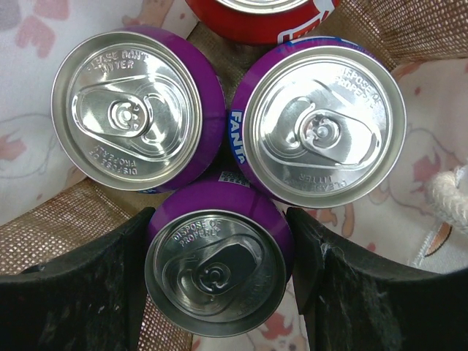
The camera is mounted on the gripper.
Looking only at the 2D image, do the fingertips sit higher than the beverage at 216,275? yes
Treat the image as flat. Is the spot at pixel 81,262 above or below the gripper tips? below
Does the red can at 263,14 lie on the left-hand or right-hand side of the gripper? right
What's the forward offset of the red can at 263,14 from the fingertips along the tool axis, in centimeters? about 1.5 cm
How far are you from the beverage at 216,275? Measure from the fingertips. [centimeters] about 4.7 cm
